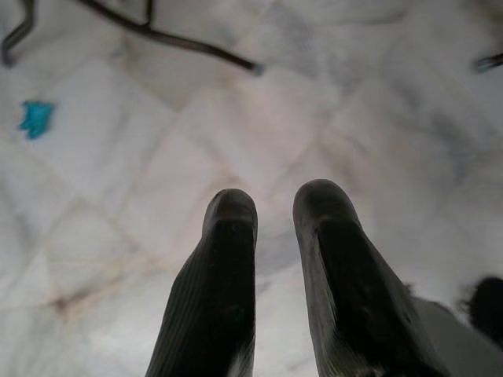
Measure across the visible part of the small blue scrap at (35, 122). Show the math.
Physical size ~ 9.9 cm
Endpoints: (33, 139), (39, 102)
Apparent size = sqrt((39 - 33)**2 + (139 - 102)**2) = 37 px
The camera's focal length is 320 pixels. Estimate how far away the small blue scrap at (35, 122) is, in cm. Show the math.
Distance = focal length * physical size / apparent size = 320 * 9.9 / 37 = 85.6 cm
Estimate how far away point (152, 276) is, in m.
0.721
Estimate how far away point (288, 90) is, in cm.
71.5
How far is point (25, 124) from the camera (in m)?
0.839
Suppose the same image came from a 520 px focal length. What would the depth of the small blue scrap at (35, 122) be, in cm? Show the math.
Distance = focal length * physical size / apparent size = 520 * 9.9 / 37 = 139.1 cm
